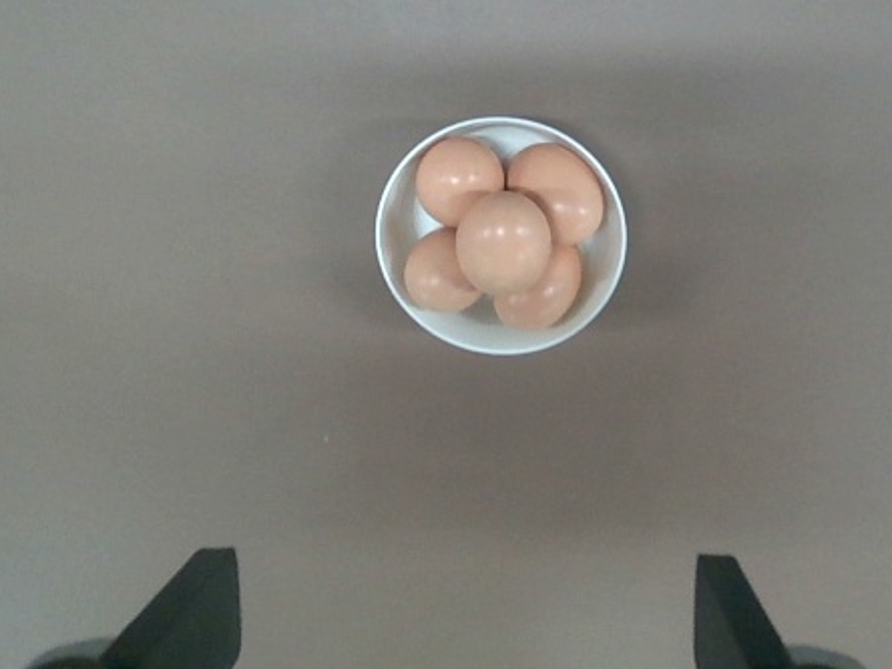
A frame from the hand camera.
I'm about to grab the orange-brown egg at [436, 286]. How wide is it? Reply in plain English.
Answer: I'd put it at 28 millimeters.
What distance is the white bowl from the camera at? Reply in plain English.
Answer: I'd say 406 millimeters.
For my lab report, what is the width of the white bowl? Reply in plain English.
Answer: About 122 millimeters across.
Let me know the depth of the orange-brown egg at [436, 286]. Reply in plain English.
Answer: Maybe 373 millimeters.
